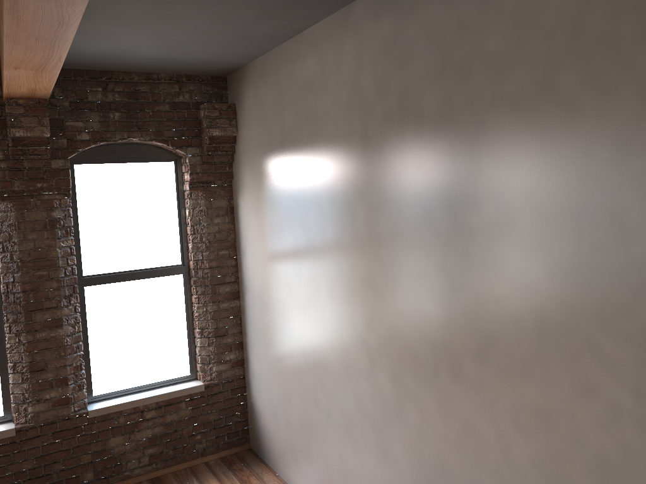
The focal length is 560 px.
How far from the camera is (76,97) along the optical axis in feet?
14.3

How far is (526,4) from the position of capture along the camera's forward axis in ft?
7.07

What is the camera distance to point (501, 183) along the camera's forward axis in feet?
7.64

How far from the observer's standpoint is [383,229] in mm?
3079

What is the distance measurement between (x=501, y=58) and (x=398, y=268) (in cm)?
121

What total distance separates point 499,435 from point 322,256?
1626 mm

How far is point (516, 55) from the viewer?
221 centimetres

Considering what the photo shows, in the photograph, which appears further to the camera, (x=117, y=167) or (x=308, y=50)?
(x=117, y=167)

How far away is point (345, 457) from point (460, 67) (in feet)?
8.40

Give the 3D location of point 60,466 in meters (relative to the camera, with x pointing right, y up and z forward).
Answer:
(-2.05, -1.96, 4.37)

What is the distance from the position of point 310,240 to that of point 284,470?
2019 millimetres

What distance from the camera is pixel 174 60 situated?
4256 millimetres

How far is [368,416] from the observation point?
3.36 m

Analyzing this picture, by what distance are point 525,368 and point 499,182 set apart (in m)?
0.77

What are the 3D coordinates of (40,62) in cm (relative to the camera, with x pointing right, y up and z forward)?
(-154, 84, 305)

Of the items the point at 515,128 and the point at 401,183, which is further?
the point at 401,183

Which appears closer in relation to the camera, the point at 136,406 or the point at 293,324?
the point at 293,324

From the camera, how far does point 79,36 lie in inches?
138

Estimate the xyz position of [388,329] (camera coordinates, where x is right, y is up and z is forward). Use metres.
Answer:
(0.36, -0.63, 3.11)

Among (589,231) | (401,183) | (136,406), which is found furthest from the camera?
(136,406)

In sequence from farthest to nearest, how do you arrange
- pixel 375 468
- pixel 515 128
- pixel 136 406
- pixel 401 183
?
pixel 136 406, pixel 375 468, pixel 401 183, pixel 515 128

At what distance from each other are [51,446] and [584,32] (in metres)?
4.55

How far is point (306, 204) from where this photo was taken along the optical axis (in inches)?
151
